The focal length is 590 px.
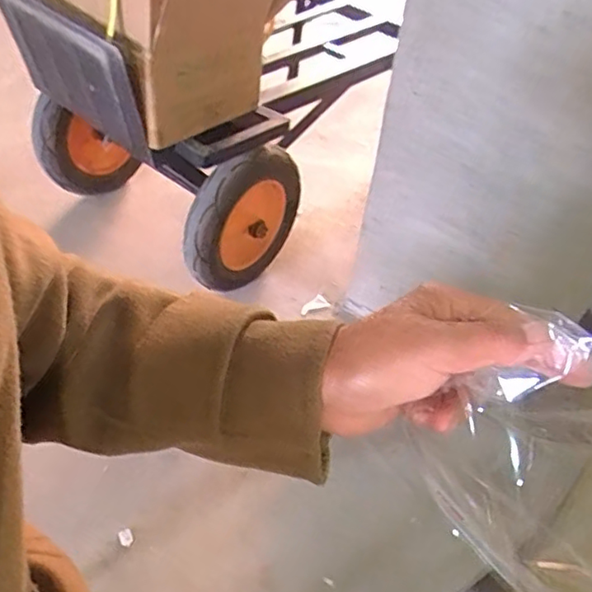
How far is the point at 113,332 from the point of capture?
0.321 m

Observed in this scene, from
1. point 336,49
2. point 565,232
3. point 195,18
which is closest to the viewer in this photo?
point 565,232

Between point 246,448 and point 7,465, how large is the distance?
128 mm

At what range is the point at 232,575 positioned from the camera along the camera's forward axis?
3.344ft

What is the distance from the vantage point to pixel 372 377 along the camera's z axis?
0.276m

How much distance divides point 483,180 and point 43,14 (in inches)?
29.29

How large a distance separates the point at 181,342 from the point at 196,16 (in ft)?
3.581

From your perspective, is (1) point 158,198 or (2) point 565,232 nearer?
(2) point 565,232

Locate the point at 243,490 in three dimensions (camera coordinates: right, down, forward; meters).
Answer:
(-0.101, 0.378, 1.112)

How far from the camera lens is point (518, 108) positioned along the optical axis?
2.832ft

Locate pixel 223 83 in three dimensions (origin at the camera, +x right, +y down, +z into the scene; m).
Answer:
(-0.143, -0.415, 1.224)

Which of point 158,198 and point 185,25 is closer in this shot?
point 185,25

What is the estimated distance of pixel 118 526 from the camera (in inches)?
40.90

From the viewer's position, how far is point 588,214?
0.867 m

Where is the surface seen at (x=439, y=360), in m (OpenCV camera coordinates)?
(0.066, 0.031, 0.272)

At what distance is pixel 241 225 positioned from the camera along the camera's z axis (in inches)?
50.41

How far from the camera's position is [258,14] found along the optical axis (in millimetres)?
1136

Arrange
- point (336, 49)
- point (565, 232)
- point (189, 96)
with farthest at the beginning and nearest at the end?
point (336, 49) → point (189, 96) → point (565, 232)

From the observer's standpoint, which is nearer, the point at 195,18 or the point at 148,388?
the point at 148,388

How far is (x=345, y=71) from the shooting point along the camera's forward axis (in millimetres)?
1595

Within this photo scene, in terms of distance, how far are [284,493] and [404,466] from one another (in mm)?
238

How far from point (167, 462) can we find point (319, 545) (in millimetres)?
331

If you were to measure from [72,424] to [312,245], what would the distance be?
1.250 m
